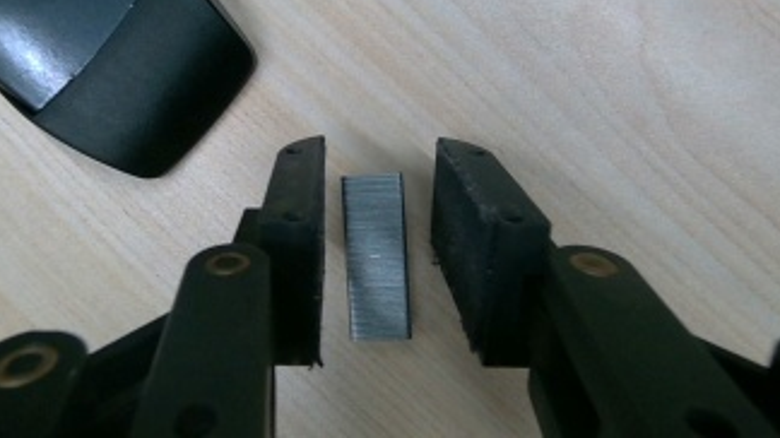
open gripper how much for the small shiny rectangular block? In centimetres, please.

About 1.1 cm.

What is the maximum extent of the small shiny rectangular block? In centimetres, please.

About 3.2 cm.

